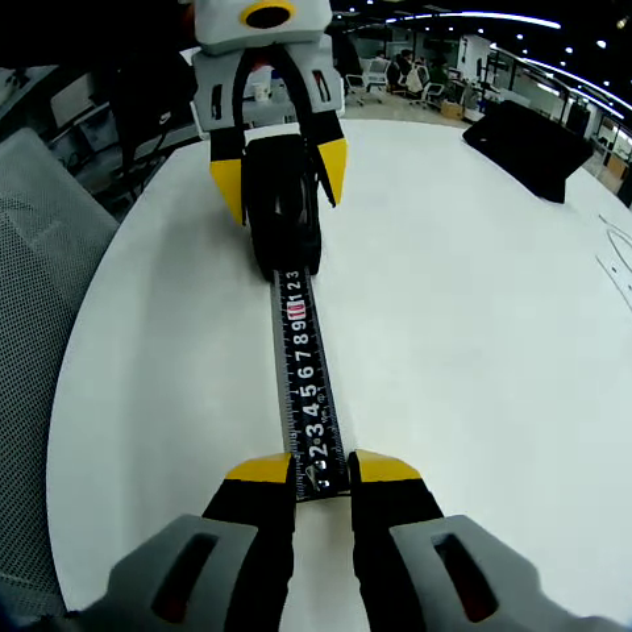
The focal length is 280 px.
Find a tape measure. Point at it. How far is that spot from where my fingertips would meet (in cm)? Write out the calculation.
Where the fingertips would meet: pixel (323, 451), depth ≈ 12.5 cm
Tape measure: pixel (314, 441), depth ≈ 12.0 cm
Ahead = object depth - fingertip depth = 12.0 - 12.5 = -0.5 cm
Right of the fingertips ≈ -0.5 cm
Down from the fingertips ≈ -0.8 cm
Total distance = √(ahead² + right² + down²) = √((-0.5)² + (-0.5)² + (-0.8)²) = 1.1 cm
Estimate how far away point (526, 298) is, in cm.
17.7
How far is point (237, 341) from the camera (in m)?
0.165
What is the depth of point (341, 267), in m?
0.197
